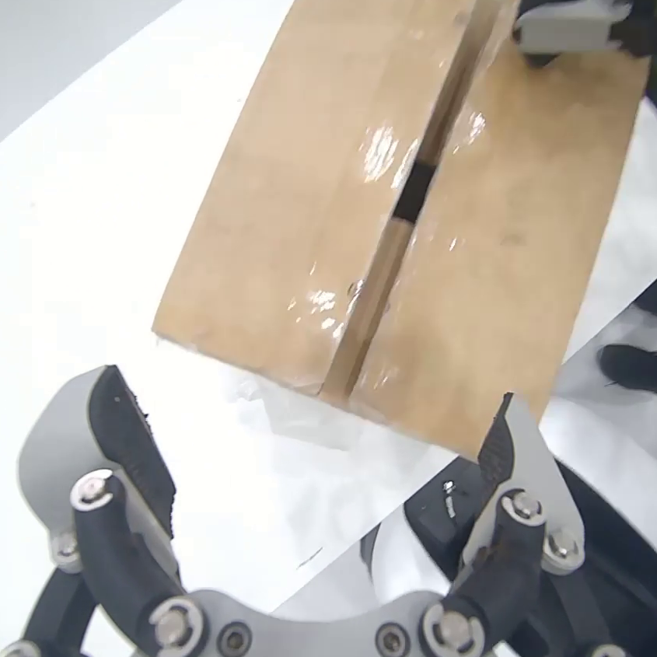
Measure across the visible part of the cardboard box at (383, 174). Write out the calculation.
True span: about 23.7 cm
Edge pixels: (240, 118), (594, 257)
Apparent span = sqrt((594 - 240)^2 + (257 - 118)^2) = 380 px
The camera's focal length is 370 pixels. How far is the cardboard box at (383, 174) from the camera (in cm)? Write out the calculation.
Depth = focal length * true span / apparent span = 370 * 23.7 / 380 = 23.1 cm
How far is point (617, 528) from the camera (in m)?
0.645
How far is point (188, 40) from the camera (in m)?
0.399
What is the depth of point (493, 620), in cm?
6.2
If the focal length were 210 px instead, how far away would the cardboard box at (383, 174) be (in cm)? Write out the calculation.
Depth = focal length * true span / apparent span = 210 * 23.7 / 380 = 13.1 cm
